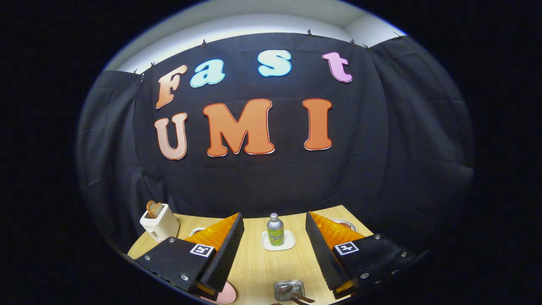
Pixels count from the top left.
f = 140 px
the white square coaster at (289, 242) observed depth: 476 millimeters
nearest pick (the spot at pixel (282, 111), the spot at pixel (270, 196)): the spot at pixel (282, 111)
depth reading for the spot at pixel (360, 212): 809 millimeters
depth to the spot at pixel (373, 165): 717 millimeters
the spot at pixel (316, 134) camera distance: 691 millimeters
